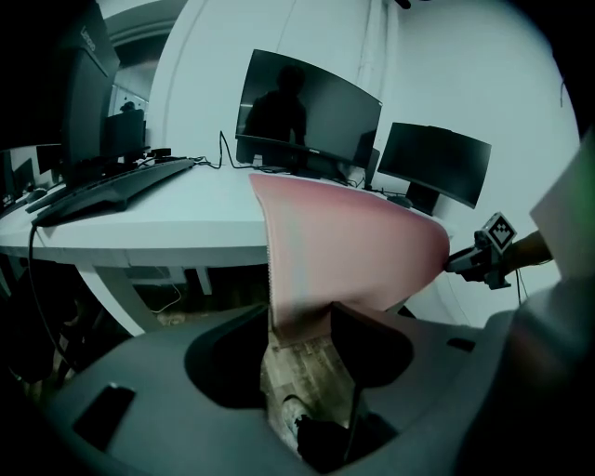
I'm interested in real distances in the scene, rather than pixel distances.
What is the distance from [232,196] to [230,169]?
1.137ft

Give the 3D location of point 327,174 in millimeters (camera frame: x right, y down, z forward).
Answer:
(152, -338, 695)

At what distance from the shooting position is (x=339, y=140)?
524 mm

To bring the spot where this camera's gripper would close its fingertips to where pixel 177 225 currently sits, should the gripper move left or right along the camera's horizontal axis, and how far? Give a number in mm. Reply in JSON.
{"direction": "left", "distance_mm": 90}

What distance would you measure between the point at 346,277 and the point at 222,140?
74.3cm

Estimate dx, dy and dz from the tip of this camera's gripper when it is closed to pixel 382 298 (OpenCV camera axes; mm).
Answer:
(87, 16, 29)

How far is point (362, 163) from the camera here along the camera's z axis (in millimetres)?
612

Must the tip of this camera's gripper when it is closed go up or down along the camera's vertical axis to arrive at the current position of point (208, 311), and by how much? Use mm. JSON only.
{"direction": "down", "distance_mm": 389}

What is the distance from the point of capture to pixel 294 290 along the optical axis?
0.305 feet

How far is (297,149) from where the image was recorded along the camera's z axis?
0.497 m

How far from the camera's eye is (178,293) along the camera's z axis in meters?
0.733

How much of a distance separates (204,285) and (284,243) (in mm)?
944

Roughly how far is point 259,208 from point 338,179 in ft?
2.282

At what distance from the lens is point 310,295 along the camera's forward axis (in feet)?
0.319

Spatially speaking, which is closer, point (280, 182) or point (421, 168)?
point (280, 182)

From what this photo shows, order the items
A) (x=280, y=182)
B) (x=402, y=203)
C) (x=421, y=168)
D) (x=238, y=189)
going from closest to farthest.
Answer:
(x=238, y=189)
(x=280, y=182)
(x=402, y=203)
(x=421, y=168)

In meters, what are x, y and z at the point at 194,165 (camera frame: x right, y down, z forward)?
(-0.364, -0.256, 0.391)

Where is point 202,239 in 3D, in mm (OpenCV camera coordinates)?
(-67, 1, 86)

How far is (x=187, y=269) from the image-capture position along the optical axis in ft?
2.819

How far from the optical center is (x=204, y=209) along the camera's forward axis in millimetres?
100

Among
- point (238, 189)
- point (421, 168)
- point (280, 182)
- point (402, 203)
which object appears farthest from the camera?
point (421, 168)

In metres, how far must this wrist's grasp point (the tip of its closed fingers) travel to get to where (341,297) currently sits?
0.028

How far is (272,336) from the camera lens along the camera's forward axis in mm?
665

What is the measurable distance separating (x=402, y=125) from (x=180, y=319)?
1.662 meters

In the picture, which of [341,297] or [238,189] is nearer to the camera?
[341,297]

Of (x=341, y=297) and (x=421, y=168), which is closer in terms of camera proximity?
(x=341, y=297)

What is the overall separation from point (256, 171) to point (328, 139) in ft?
1.111
